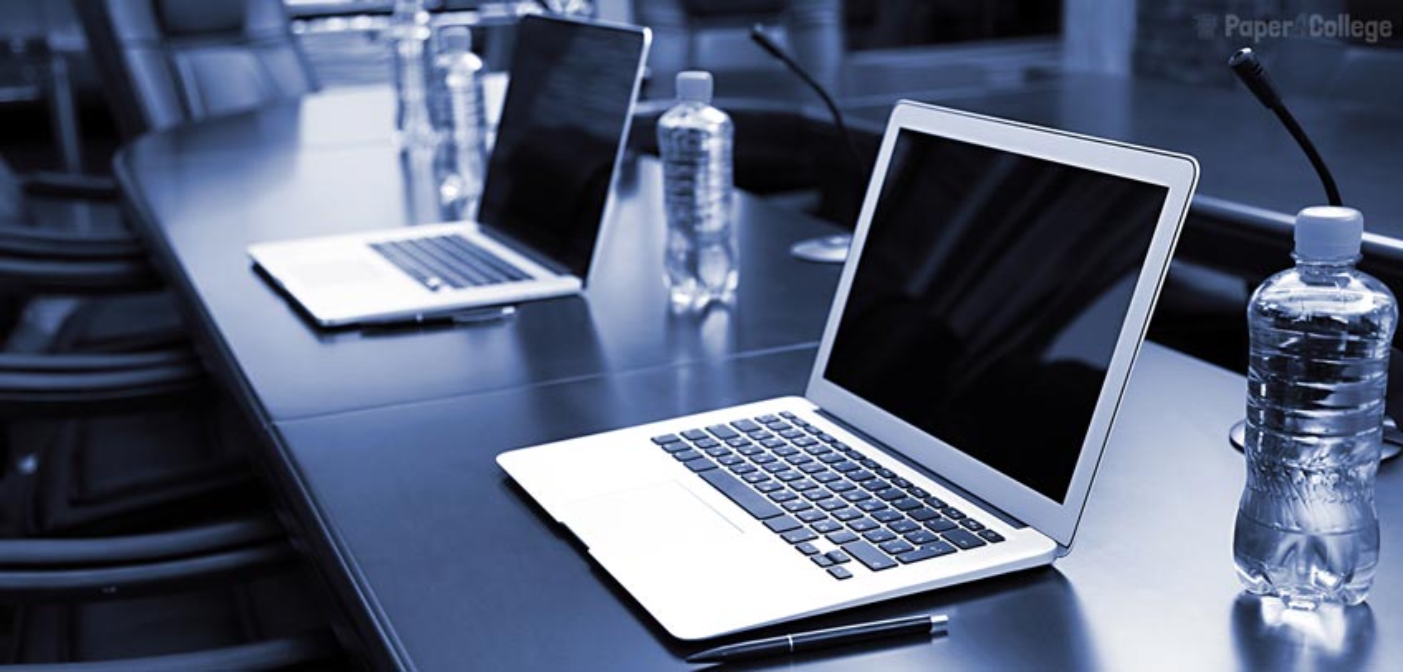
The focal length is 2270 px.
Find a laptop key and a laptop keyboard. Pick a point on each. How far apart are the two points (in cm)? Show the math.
Laptop key: at (742, 495), depth ≈ 119.6 cm
Laptop keyboard: at (826, 494), depth ≈ 119.3 cm
Offset across the image ≈ 4.4 cm
Depth offset = 119.6 - 119.3 = 0.3 cm
Distance = √(offset across the image² + depth offset²) = √(4.4² + 0.3²) = 4.4 cm
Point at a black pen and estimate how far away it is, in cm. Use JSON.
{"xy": [819, 638], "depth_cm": 105.9}
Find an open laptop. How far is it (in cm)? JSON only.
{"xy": [900, 391], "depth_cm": 126.0}
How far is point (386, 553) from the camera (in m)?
1.17
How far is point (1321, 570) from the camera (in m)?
1.06
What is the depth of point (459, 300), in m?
1.63
